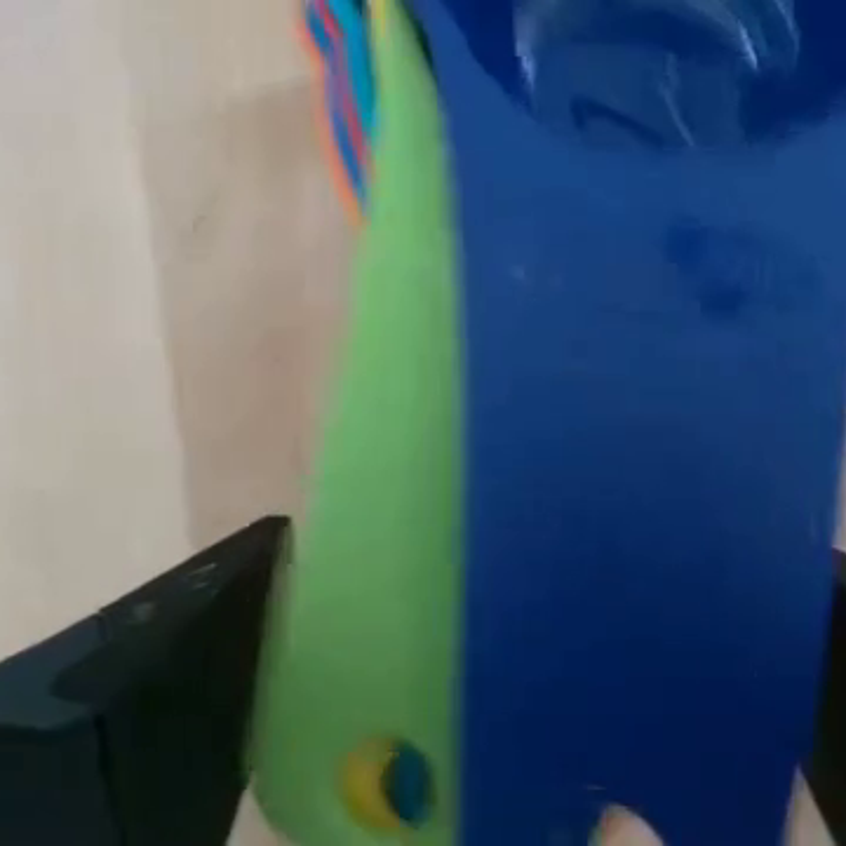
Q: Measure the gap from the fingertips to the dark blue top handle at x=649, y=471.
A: 1.4 inches
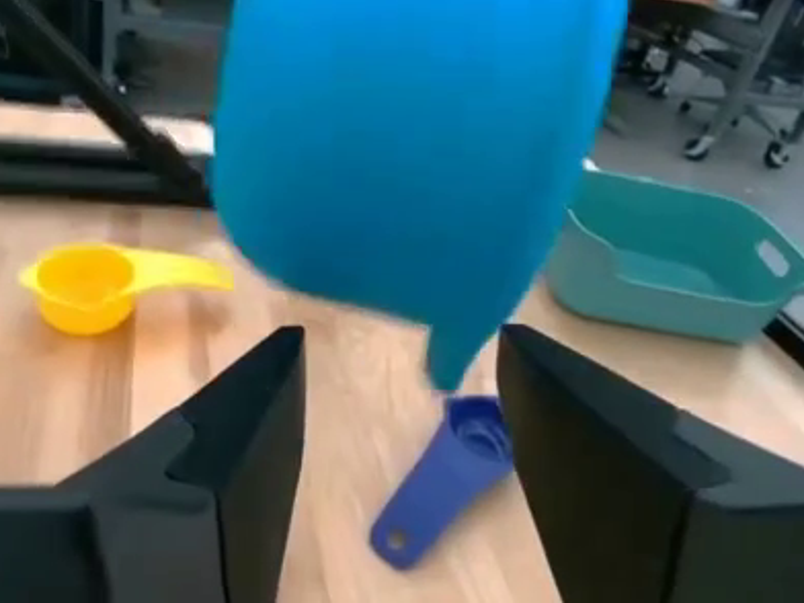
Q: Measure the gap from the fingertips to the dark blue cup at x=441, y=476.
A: 10.7 inches
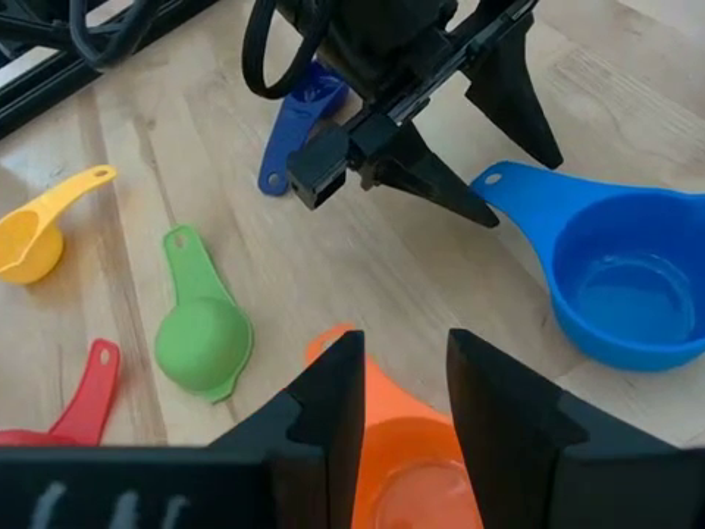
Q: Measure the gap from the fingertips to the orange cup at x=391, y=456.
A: 5.4 inches
